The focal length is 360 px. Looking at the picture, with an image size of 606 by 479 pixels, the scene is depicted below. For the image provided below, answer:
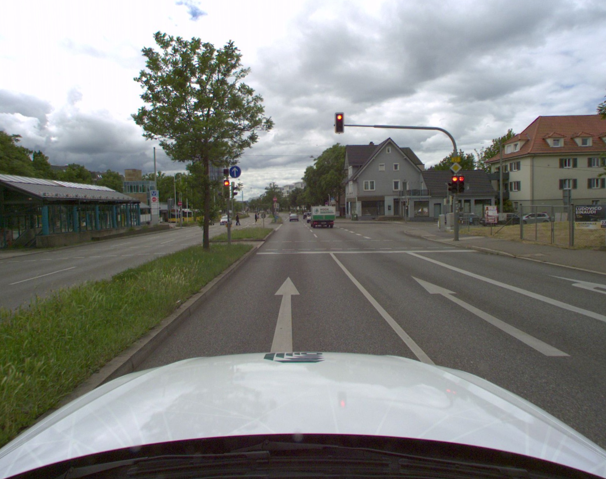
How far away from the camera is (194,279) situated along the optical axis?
7.24 m

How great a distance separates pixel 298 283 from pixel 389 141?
4842cm

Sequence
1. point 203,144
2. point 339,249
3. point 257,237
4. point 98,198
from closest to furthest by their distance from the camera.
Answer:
point 203,144 < point 339,249 < point 257,237 < point 98,198

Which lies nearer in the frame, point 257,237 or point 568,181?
point 257,237

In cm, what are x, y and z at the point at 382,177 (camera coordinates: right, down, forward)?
(1177, -923, 5308)

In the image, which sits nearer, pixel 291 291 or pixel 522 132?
pixel 291 291

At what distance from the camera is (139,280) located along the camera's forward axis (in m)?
7.21

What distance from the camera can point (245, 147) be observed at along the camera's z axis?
14195mm

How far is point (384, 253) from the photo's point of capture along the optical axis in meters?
13.6

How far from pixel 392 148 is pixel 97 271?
4838 centimetres

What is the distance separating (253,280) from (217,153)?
13.7 feet

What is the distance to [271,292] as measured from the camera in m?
7.25

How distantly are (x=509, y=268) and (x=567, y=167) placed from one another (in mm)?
50989

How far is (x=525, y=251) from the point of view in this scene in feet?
41.9

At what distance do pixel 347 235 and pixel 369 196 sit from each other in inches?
1219

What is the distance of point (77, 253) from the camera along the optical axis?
684 inches

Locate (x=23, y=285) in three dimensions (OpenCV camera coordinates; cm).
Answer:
(-706, 113, 880)

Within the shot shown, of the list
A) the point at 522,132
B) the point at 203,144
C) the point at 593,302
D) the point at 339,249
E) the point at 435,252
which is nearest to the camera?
the point at 593,302

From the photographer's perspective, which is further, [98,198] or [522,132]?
[522,132]

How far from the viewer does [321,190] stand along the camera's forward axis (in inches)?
2743

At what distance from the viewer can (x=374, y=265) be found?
10.6m

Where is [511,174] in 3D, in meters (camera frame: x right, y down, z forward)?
(30.85, -9.61, 53.93)

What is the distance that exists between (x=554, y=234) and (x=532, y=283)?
1235cm
